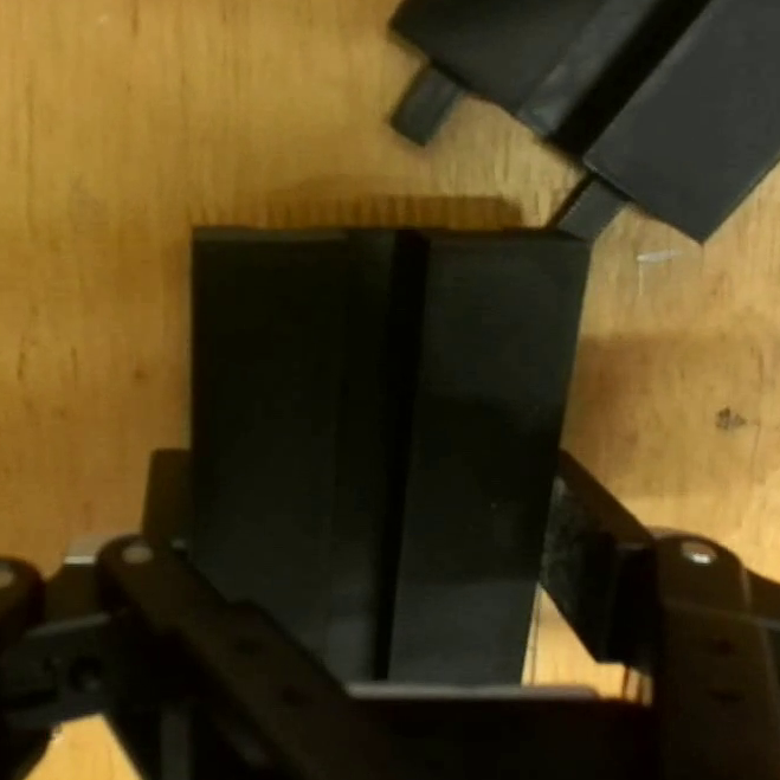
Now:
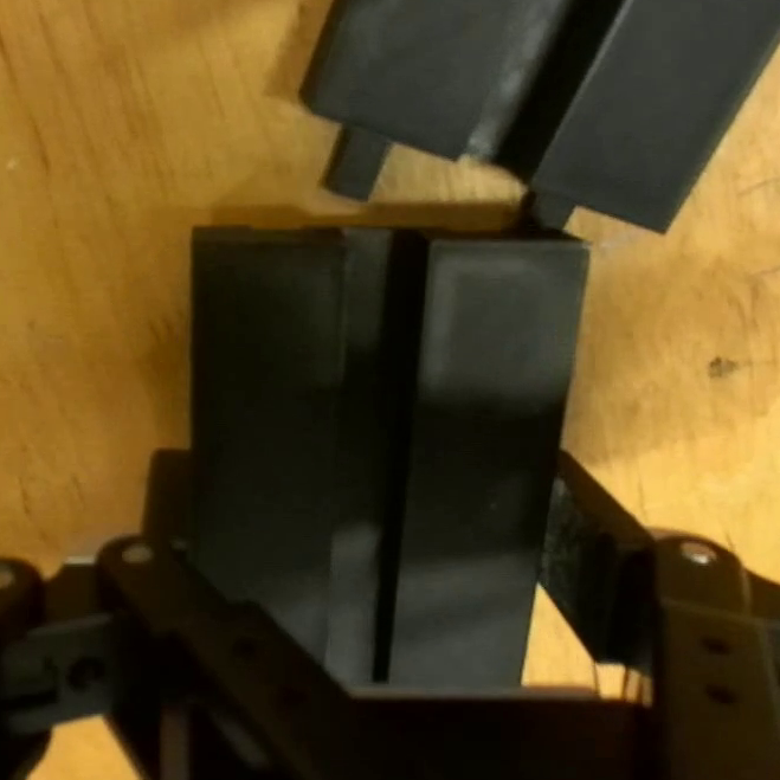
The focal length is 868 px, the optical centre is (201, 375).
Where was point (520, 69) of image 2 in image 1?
[600, 53]
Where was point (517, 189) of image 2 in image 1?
[569, 178]
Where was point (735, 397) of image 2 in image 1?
[737, 455]
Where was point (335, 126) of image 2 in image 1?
[415, 62]
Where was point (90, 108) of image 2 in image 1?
out of view
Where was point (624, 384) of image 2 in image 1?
[627, 409]
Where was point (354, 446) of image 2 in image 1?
moved
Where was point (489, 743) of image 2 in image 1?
on the gripper
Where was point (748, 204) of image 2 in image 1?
out of view
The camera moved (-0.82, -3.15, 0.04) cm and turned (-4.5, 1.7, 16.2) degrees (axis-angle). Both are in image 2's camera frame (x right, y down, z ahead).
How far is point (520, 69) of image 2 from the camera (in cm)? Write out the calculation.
Same point in image 1: (600, 53)
Lens distortion: small
Corrected for the turn = (600, 53) rotated by (4.5, -1.7, -16.2) degrees = (466, -121)
Parallax in y = -121 − 69 = -190 px
Pixels from centre = -121 − 375 = -496 px
Depth = (focal length × move down − pixels from centre × move ahead) ÷ parallax = (868 × (-3.15) − (-496) × 0.04) ÷ (-190) = (-2734.2 − (-19.84)) ÷ (-190) = -2714.36 ÷ (-190) = 14.3 cm
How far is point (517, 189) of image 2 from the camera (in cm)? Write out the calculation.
Same point in image 1: (569, 178)
Lens distortion: small
Corrected for the turn = (569, 178) rotated by (4.5, -1.7, -16.2) degrees = (468, 15)
Parallax in y = 15 − 189 = -174 px
Pixels from centre = 15 − 375 = -360 px
Depth = (focal length × move down − pixels from centre × move ahead) ÷ parallax = (868 × (-3.15) − (-360) × 0.04) ÷ (-174) = (-2734.2 − (-14.4)) ÷ (-174) = -2719.8 ÷ (-174) = 15.6 cm
